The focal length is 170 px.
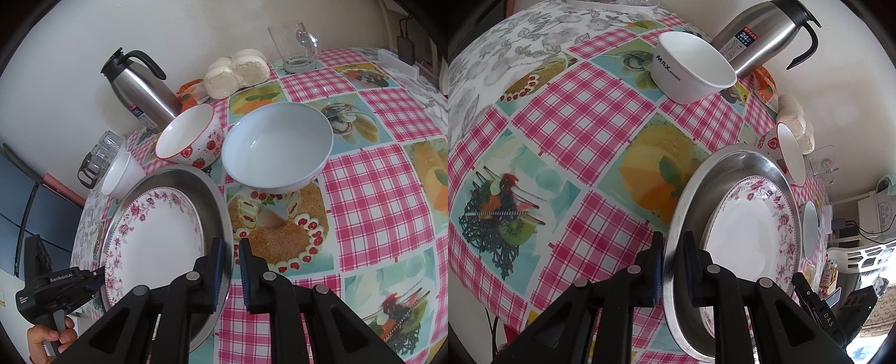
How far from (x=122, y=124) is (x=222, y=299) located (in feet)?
2.528

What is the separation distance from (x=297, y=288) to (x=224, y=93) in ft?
1.264

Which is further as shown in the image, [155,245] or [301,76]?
[301,76]

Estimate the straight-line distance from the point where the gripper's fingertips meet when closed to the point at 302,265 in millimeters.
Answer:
75

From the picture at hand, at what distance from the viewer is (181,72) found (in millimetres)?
428

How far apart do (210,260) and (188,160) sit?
16.6 centimetres

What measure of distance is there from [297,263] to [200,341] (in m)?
0.109

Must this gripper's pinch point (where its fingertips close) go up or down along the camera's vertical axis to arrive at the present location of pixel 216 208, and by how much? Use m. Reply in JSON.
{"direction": "up", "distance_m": 0.027}

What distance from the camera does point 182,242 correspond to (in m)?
0.178

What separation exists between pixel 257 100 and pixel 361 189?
0.242 m

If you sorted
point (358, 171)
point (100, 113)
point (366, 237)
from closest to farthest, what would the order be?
1. point (366, 237)
2. point (358, 171)
3. point (100, 113)

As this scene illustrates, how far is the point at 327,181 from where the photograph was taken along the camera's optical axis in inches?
6.43

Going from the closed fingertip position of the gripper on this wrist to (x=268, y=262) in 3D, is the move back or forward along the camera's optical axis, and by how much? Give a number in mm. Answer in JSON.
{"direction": "forward", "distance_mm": 29}

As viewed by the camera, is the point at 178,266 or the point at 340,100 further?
the point at 340,100

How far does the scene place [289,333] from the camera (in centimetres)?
4.3

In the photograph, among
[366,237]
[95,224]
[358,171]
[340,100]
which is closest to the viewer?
[366,237]

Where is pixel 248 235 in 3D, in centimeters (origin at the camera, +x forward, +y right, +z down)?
(18.4, 2.2, 4.2)

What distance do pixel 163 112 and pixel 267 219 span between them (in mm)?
398

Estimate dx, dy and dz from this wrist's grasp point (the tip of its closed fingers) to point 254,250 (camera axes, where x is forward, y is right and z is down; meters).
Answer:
(0.042, 0.027, 0.019)

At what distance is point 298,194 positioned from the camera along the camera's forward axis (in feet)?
0.576

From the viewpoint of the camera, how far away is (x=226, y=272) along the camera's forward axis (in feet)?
0.366

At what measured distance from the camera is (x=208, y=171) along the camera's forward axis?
10.28 inches

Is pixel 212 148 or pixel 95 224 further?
pixel 95 224

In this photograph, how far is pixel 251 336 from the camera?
128mm

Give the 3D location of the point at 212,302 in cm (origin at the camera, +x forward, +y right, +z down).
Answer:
(6.7, -0.7, 4.7)

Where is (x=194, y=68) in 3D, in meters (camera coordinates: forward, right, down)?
(0.420, -0.100, -0.400)

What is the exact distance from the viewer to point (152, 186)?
0.715 ft
